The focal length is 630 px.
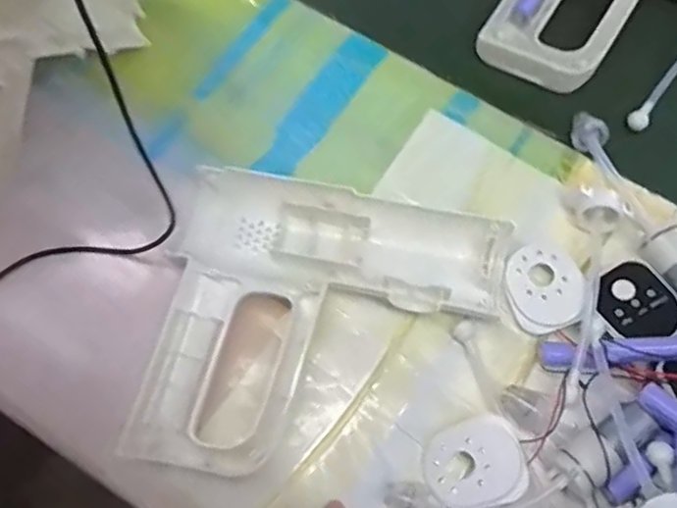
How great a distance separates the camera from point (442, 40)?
1.811 ft

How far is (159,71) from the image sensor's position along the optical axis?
1.519 feet

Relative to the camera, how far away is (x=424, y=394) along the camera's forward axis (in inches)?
15.49

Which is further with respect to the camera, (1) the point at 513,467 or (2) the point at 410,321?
(2) the point at 410,321

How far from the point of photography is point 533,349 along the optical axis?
0.40m

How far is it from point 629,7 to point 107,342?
0.46 meters

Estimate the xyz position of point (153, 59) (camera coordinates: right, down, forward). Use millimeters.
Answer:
(-137, -144, 466)

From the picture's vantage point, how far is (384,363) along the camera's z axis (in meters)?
0.40

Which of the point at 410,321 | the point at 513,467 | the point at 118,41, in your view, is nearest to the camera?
the point at 513,467

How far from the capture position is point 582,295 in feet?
1.28

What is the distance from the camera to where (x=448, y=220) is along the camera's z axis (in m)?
0.41

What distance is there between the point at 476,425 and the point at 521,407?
0.03 metres

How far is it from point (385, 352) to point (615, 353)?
5.35 inches

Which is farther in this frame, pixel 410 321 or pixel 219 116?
pixel 219 116

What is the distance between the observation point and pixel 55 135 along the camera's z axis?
16.44 inches

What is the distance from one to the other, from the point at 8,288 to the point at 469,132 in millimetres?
326

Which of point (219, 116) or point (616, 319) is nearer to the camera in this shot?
point (616, 319)

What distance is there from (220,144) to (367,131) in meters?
0.10

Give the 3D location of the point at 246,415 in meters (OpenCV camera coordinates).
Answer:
(-0.056, 0.099, 0.385)

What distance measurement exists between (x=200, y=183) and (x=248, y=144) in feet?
0.18

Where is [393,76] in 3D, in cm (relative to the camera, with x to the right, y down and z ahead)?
(4.0, -12.9, 45.5)

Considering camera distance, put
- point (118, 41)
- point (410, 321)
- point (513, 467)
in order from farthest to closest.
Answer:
point (118, 41)
point (410, 321)
point (513, 467)

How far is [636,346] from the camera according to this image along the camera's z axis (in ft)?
1.21
